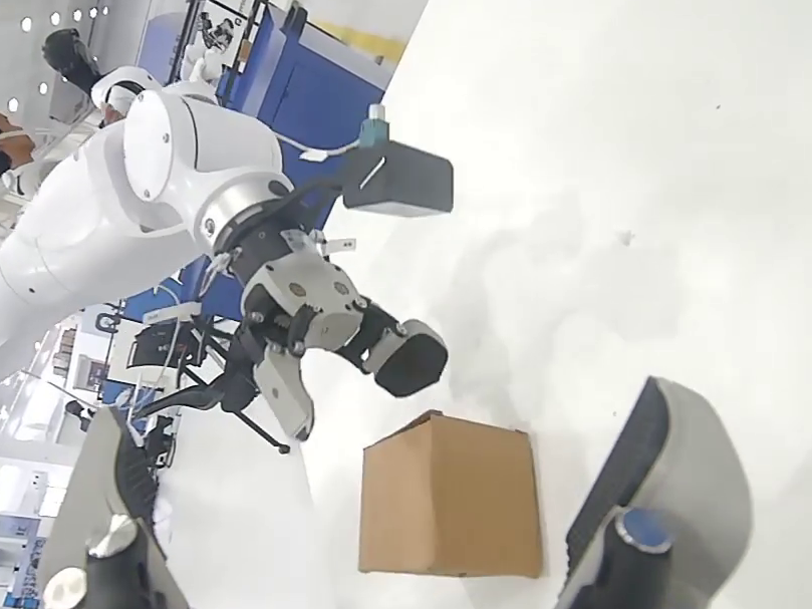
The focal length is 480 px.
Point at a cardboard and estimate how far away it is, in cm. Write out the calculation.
Location: (447, 490)
Opposite edges: (361, 490), (536, 497)
Span in the image = √((536 − 361)² + (497 − 490)²) = 175 px
Real span ≈ 10.7 cm
Distance from the camera = focal length × real span / span in the image = 480 × 10.7 / 175 = 29.3 cm
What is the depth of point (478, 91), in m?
0.47
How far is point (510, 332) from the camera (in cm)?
35.2
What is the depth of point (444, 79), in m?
0.53
